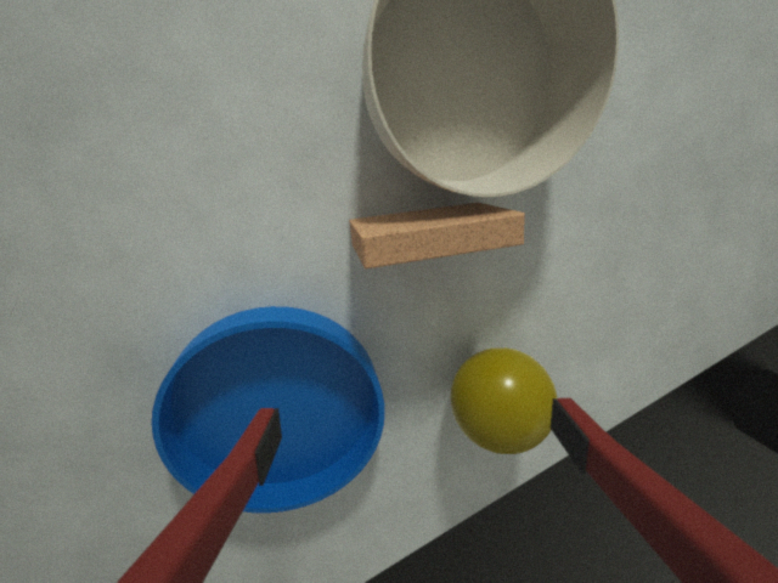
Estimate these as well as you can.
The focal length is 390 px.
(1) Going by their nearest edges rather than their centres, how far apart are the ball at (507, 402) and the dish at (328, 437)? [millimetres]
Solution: 37 millimeters.
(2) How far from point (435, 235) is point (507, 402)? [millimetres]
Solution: 91 millimeters.
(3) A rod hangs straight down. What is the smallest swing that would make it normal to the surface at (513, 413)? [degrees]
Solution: 25°.
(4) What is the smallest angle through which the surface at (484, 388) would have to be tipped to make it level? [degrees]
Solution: 63°.
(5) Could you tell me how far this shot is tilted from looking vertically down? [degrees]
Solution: 21°.
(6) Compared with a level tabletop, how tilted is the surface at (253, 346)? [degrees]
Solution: 0°.
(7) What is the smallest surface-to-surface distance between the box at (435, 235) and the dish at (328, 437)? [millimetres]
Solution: 41 millimeters.
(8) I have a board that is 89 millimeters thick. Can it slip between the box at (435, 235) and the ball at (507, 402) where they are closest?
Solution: No.
